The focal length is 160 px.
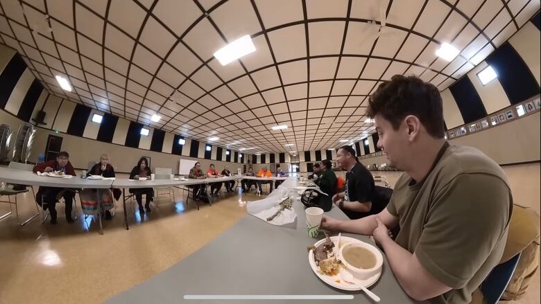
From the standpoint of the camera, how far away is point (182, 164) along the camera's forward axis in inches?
362

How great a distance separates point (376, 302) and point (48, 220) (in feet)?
14.6

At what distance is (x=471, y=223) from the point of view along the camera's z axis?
449 mm

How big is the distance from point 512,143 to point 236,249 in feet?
3.11

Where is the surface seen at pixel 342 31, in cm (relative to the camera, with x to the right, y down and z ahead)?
(116, -194, 256)

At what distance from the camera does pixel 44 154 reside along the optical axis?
5.41 metres

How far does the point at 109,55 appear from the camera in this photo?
3.18 metres

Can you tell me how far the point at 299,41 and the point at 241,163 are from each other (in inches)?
508

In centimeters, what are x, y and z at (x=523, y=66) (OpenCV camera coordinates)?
(51, -17, 32)

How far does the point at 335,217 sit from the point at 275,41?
9.46 feet

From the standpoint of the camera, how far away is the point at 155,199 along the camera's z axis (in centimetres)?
486

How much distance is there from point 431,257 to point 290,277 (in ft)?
1.48

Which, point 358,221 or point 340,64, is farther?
point 340,64

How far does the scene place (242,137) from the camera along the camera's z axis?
8438 mm

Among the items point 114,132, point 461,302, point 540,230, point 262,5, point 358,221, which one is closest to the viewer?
point 540,230

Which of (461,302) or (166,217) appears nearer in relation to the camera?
(461,302)

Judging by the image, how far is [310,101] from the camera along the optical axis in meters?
4.56

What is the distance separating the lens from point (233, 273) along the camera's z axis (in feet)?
1.96

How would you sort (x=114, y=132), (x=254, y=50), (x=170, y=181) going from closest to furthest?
(x=254, y=50)
(x=170, y=181)
(x=114, y=132)

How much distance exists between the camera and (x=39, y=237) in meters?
2.04

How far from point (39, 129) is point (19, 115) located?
54.9 inches

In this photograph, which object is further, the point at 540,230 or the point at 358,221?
the point at 358,221

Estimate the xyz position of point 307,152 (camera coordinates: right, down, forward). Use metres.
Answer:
(3.19, 0.00, 13.66)
